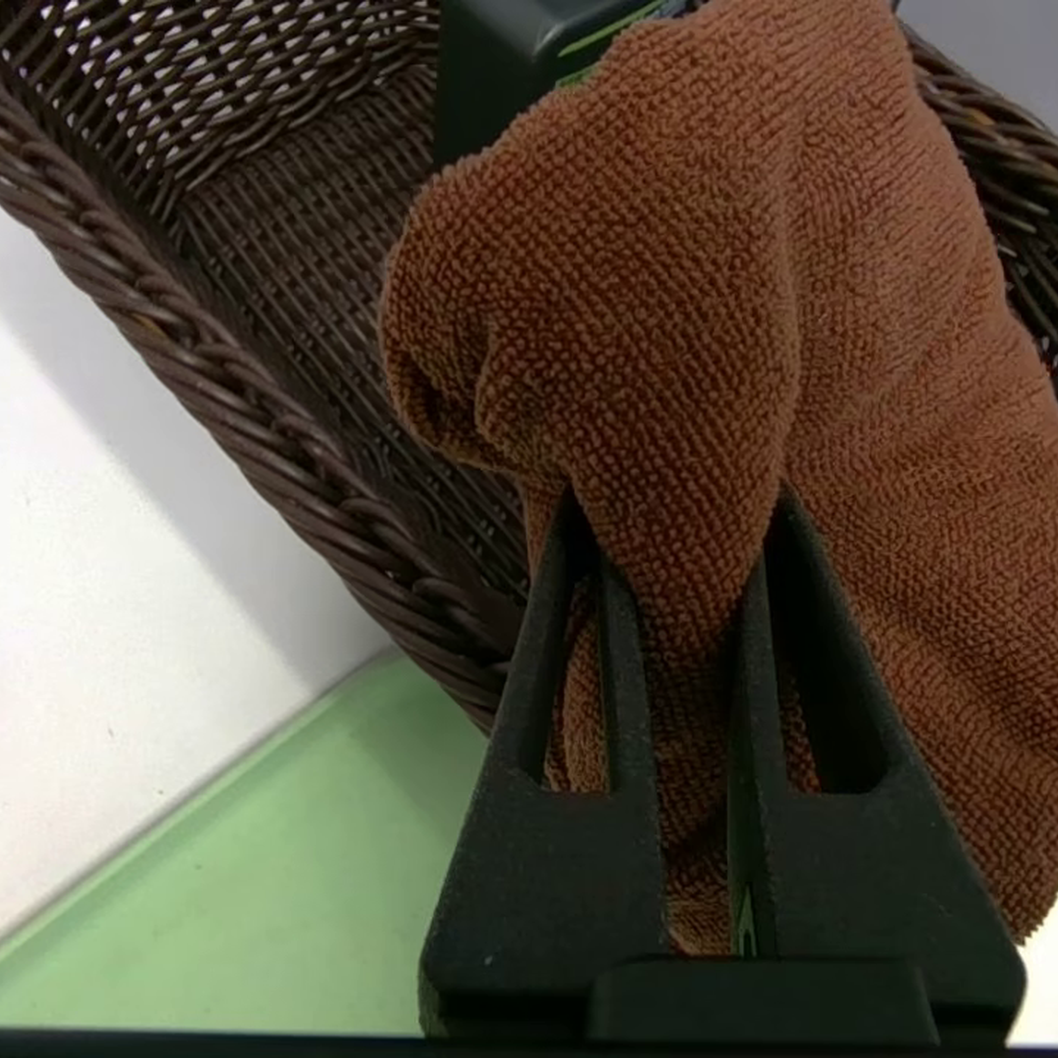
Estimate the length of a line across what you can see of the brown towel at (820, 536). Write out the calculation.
Physical size: about 11.0 cm
Opposite edges: (560, 93), (1043, 915)
Size in the image = sqrt((1043 - 560)^2 + (915 - 93)^2) = 953 px
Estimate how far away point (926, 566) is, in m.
0.12
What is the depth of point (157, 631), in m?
0.26
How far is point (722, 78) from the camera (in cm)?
9.7
